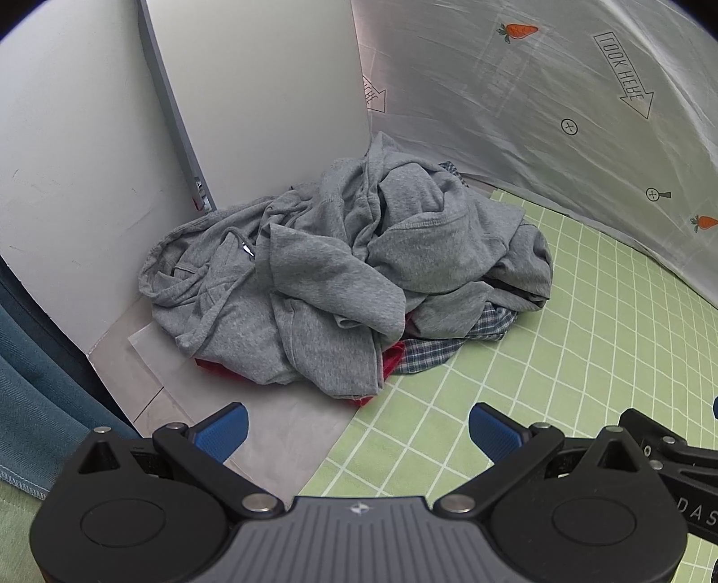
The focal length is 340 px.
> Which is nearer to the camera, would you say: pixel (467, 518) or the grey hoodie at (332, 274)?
Pixel (467, 518).
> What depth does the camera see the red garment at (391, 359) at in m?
~0.317 meters.
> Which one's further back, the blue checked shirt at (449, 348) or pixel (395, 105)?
Pixel (395, 105).
